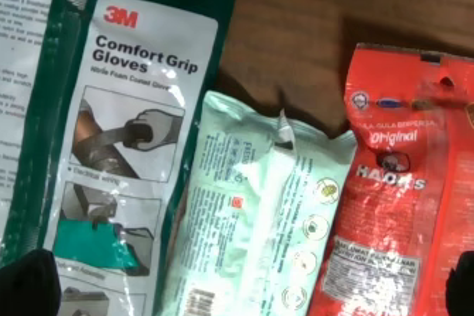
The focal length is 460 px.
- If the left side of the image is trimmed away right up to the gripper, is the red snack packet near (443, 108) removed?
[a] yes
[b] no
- [b] no
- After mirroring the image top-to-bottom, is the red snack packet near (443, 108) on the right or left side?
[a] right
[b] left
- [a] right
